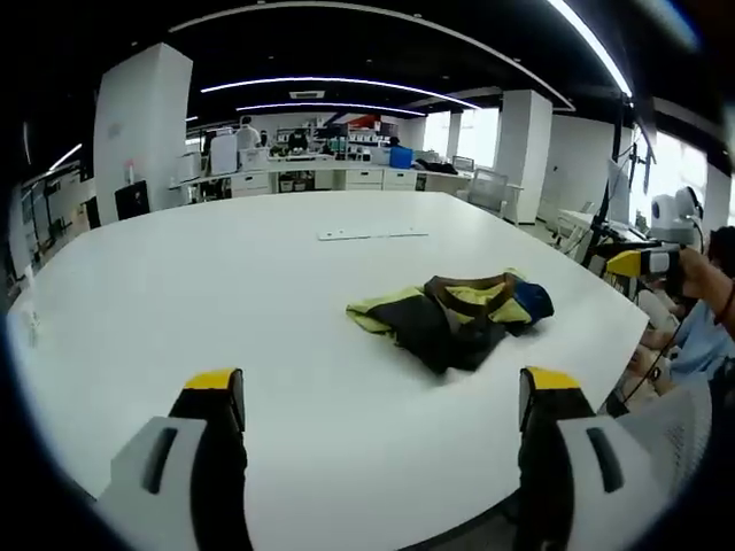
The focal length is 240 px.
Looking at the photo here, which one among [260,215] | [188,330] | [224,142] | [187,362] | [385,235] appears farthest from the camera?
[224,142]

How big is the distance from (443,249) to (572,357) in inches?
14.99

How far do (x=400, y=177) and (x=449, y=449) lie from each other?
2.59 metres

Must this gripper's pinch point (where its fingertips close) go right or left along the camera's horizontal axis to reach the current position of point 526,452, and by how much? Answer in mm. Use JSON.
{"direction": "right", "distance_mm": 57}

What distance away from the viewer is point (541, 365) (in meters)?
0.25

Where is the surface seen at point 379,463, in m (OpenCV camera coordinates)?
(0.001, 0.160, 0.156)

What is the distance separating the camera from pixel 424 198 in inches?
43.58

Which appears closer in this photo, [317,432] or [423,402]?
[317,432]

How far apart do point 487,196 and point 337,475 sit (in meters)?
3.03

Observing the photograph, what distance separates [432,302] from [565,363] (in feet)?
0.73

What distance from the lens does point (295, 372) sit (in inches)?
9.26

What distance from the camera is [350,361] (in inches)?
10.21

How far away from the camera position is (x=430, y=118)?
5820 mm

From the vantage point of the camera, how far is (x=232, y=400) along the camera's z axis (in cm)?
7.3

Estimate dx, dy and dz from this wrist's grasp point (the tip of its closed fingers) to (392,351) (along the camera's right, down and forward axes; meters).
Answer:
(0.019, 0.045, 0.151)

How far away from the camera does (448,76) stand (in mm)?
3579

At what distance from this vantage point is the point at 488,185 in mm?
2630

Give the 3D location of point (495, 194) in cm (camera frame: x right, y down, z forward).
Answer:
(140.6, -91.9, 257.2)

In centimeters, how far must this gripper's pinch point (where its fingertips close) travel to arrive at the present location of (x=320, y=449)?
11.8

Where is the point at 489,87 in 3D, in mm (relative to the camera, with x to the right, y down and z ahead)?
(2233, -3673, 3439)

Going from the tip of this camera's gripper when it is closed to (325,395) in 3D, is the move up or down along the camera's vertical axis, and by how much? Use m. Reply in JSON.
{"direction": "down", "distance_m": 0.073}

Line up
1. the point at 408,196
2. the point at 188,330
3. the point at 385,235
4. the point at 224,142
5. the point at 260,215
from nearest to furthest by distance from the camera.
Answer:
the point at 188,330 → the point at 385,235 → the point at 260,215 → the point at 408,196 → the point at 224,142

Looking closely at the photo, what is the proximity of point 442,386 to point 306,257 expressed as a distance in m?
0.36

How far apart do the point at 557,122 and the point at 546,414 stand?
5.60 meters

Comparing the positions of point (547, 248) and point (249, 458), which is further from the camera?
point (547, 248)

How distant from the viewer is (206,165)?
1.81m

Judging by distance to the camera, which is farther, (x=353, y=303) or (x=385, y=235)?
(x=385, y=235)
